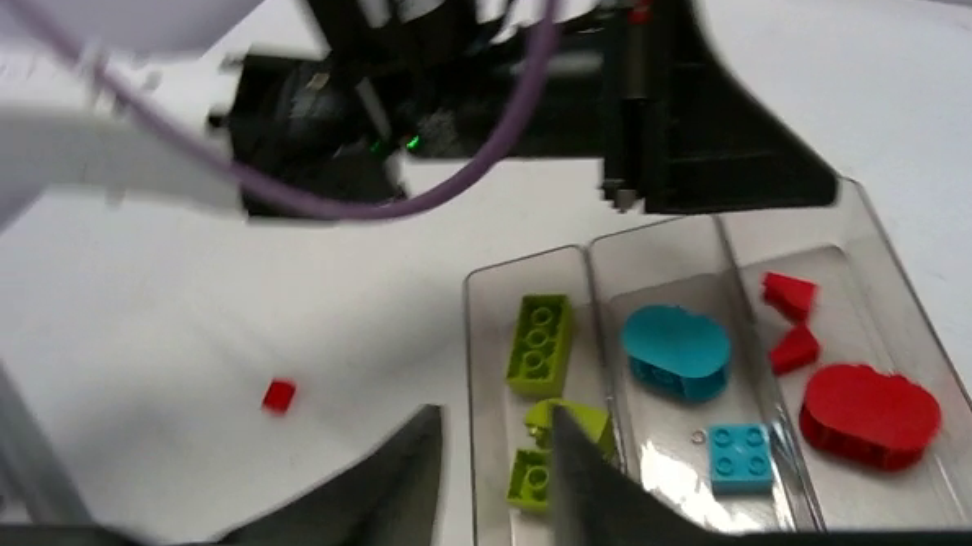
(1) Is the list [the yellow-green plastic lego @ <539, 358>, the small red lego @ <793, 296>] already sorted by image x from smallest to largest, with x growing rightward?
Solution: yes
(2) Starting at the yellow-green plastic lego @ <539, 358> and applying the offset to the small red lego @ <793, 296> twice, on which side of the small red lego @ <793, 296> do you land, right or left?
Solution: right
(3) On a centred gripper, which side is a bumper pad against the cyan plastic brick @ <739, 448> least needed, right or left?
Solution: left
